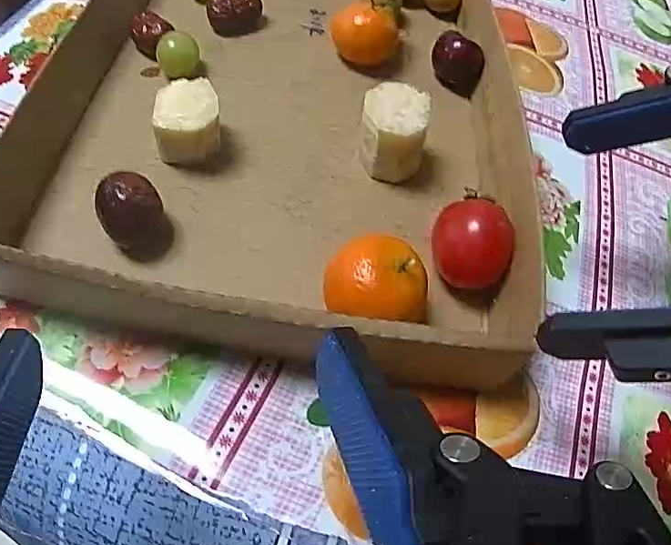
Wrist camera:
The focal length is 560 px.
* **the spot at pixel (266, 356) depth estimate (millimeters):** 192
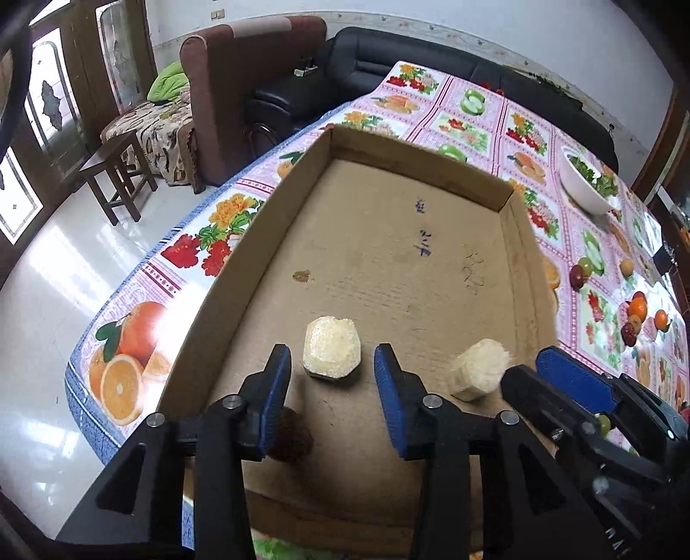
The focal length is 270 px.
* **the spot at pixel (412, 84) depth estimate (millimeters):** 388
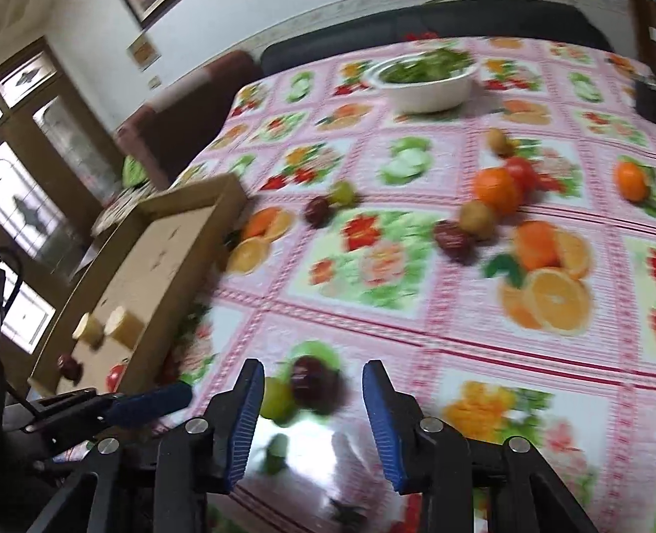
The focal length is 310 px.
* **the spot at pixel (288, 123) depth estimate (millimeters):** 464
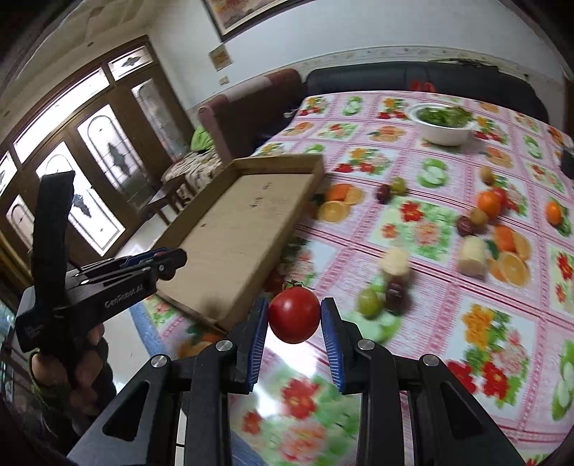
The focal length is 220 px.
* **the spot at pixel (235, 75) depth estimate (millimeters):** 1868
